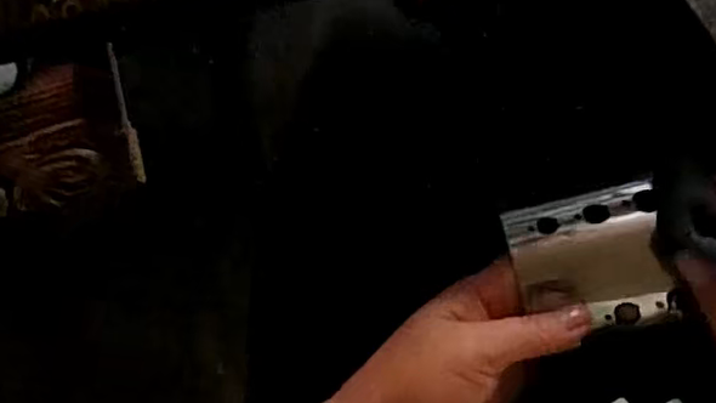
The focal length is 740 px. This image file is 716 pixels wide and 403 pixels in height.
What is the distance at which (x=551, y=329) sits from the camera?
1.171 ft

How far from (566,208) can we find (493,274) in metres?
0.05

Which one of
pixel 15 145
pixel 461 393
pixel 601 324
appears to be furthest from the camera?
pixel 15 145

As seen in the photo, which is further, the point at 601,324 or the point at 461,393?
the point at 601,324

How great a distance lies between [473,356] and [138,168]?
43.7 centimetres

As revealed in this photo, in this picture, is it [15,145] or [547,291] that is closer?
[547,291]

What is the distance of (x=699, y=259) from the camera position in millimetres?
338

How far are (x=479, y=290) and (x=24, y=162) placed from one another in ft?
1.58

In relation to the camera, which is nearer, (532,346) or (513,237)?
(532,346)

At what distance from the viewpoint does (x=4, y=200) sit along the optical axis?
27.14 inches

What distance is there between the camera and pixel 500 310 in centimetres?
37.5

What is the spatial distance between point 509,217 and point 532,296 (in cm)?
4.5

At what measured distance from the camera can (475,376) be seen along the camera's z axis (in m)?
0.34

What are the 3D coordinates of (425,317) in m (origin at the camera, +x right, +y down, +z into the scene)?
(0.033, 0.058, 0.368)

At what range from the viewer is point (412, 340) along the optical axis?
0.36m

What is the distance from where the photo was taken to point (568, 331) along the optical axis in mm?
358

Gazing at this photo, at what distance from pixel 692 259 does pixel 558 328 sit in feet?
0.23

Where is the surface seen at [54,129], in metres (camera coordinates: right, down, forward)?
(-0.278, -0.066, 0.677)

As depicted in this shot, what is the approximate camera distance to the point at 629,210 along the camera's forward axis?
0.38 metres

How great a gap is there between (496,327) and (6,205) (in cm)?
52.0

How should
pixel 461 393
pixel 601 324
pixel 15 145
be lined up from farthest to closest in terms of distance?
pixel 15 145
pixel 601 324
pixel 461 393

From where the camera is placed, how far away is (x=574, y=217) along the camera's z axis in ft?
1.27

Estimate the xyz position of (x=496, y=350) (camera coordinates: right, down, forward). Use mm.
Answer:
(65, 69, 345)
